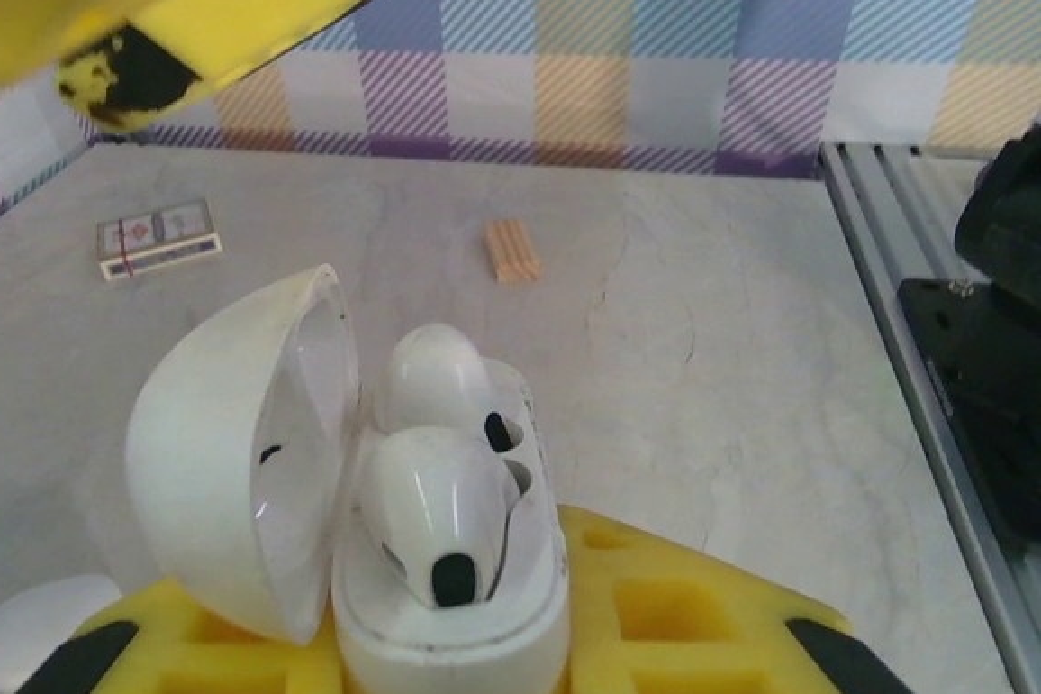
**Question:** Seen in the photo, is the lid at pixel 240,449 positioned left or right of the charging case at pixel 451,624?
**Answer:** left

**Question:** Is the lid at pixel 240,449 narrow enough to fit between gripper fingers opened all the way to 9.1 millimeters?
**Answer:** nope

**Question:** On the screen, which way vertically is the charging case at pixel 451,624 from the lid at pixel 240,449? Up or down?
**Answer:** down

